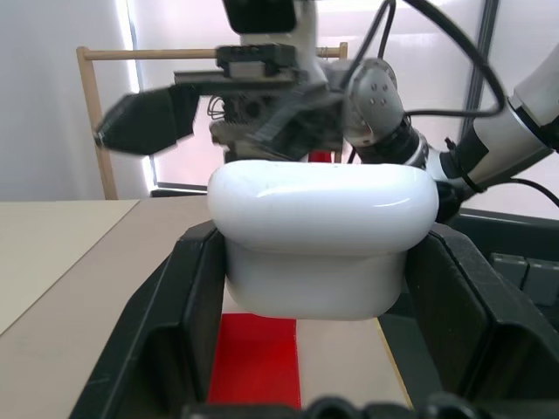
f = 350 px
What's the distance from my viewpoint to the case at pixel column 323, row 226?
Approximately 75 millimeters.
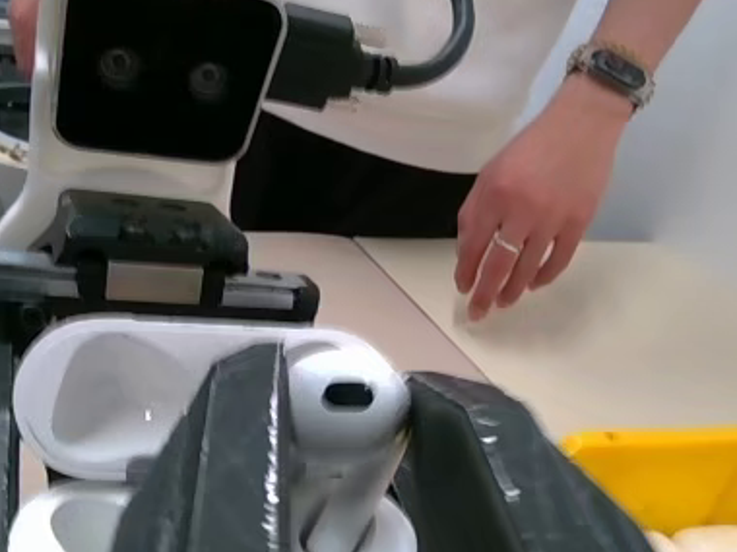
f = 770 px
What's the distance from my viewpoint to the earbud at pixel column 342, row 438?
Approximately 93 millimeters.
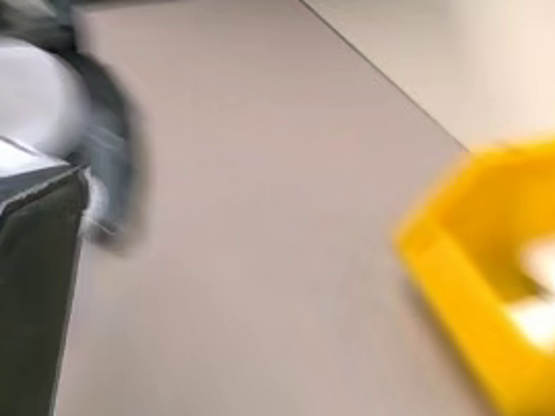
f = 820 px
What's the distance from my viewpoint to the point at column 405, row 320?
Approximately 403 millimeters.
